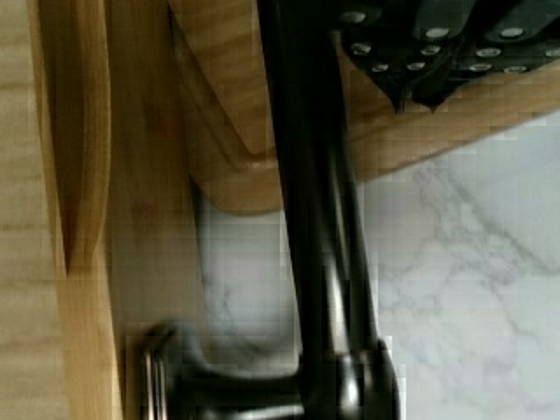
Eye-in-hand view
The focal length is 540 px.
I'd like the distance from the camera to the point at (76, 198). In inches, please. About 4.9 in.
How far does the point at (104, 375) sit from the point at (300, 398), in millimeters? About 55 mm.
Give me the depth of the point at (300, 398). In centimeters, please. About 14.8 cm.
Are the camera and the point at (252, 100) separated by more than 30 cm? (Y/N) N.
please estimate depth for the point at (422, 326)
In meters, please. About 0.225 m.
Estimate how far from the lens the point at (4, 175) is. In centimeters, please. About 21.7 cm.
